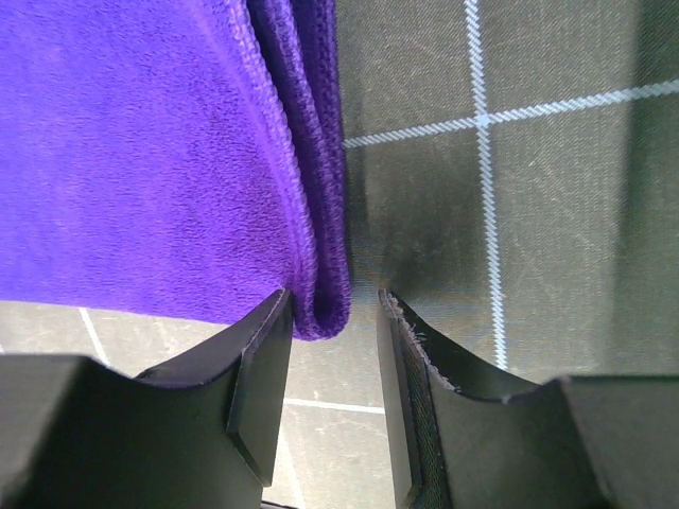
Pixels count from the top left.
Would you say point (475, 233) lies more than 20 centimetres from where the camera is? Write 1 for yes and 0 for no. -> 0
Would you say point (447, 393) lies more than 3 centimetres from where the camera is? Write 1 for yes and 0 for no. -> 1
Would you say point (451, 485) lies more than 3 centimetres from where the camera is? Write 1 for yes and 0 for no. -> 1
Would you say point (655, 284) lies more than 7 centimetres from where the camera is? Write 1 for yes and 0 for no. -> 1
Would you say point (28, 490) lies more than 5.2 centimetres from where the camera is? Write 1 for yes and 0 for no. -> 0
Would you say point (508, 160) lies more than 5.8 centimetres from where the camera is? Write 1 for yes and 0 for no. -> 1
